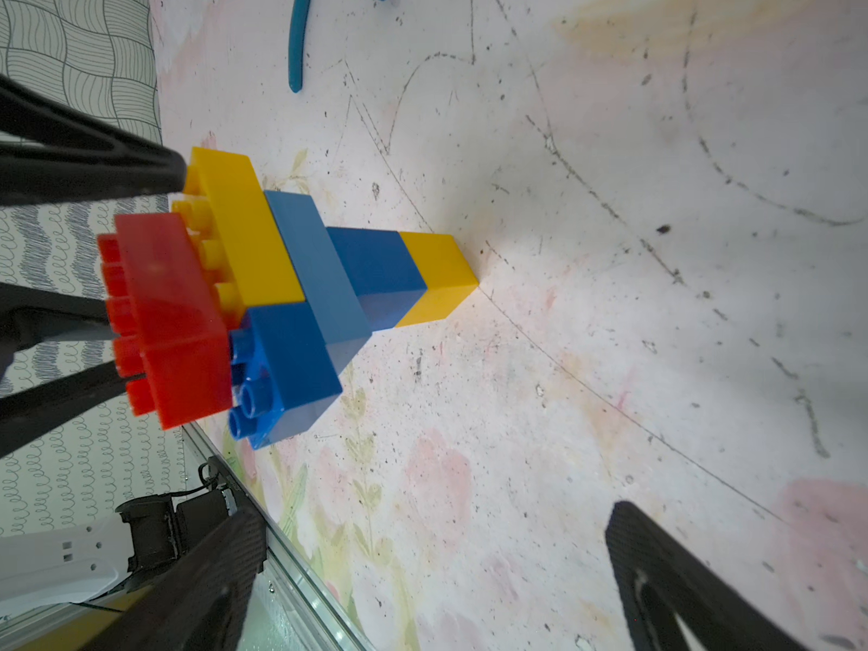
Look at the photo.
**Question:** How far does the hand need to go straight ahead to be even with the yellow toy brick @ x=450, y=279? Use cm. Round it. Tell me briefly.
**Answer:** Approximately 10 cm.

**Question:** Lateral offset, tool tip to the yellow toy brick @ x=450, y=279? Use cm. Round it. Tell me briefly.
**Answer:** 1 cm right, roughly.

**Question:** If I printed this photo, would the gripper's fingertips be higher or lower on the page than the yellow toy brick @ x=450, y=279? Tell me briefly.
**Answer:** In the photo, the gripper's fingertips appear lower than the yellow toy brick @ x=450, y=279.

